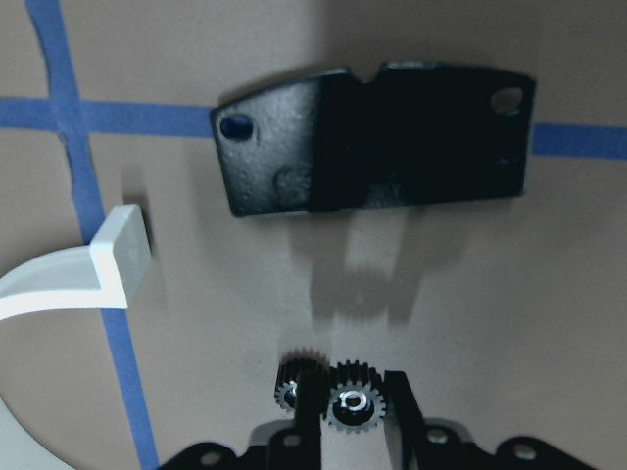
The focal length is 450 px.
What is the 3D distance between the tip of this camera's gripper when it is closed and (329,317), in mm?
30

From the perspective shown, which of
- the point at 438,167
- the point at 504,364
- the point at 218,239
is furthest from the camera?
the point at 504,364

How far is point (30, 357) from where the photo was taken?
0.625ft

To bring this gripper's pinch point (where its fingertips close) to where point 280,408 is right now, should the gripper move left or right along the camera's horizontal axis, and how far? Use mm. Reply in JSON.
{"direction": "left", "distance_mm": 28}

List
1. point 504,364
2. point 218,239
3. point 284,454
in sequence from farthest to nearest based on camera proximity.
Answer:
point 504,364
point 218,239
point 284,454

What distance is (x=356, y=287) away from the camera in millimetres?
164

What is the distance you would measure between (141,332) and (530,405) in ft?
0.54

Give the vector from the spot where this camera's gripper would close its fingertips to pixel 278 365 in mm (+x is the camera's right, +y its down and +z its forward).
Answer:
(-28, -5, 25)

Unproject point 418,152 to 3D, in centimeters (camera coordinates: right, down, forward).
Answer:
(2.8, -2.3, 12.7)

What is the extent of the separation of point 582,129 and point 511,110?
26 millimetres

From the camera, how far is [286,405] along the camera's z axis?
0.18 metres

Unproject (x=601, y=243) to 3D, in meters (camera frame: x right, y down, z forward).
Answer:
(0.094, 0.003, 0.151)

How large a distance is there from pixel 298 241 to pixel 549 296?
0.301 feet

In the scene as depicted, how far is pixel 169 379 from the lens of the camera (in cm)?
19.2

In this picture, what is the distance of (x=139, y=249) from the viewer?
0.493ft

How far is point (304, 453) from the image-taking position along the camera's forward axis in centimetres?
10.7

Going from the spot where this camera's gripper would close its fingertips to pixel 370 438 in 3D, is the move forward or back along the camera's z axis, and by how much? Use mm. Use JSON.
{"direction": "forward", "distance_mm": 45}

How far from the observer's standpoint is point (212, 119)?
127mm

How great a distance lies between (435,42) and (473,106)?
2.0cm

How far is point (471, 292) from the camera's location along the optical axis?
6.41 inches

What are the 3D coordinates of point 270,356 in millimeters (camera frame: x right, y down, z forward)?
(-19, 50, 183)

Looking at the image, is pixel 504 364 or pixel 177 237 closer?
pixel 177 237

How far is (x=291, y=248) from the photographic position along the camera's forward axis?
0.16m

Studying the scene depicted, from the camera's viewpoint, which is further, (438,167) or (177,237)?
(177,237)

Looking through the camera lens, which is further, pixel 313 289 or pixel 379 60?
pixel 313 289

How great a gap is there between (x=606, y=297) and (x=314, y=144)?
119 millimetres

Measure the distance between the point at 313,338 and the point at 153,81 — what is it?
107 millimetres
